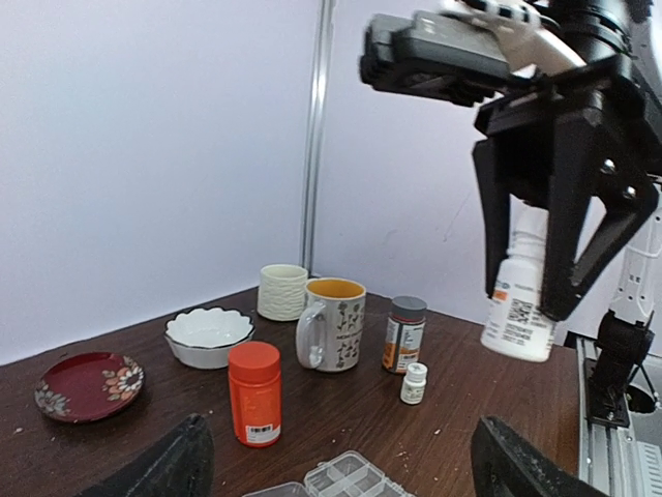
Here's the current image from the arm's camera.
Prompt: Would the test x > width / 2 evaluate to true for the red plate at pixel column 88, row 387?
A) no
B) yes
Response: A) no

Prompt: Sweeping your eyes across from the right edge, would the red plate at pixel column 88, row 387 be seen before or after the midpoint?
A) after
B) before
Response: A) after

